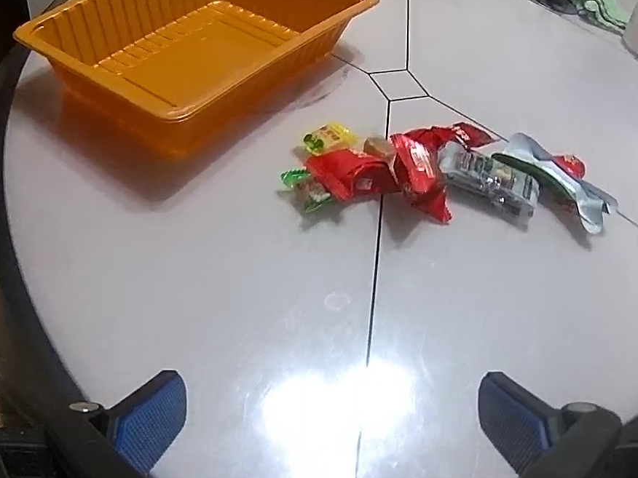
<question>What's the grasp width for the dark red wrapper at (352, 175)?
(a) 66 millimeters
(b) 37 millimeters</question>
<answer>b</answer>
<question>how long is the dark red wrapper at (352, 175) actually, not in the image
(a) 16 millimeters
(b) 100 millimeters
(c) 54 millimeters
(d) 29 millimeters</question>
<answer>c</answer>
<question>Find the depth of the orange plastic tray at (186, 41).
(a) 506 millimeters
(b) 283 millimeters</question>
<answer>a</answer>
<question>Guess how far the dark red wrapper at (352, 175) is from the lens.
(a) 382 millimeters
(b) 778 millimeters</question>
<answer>a</answer>
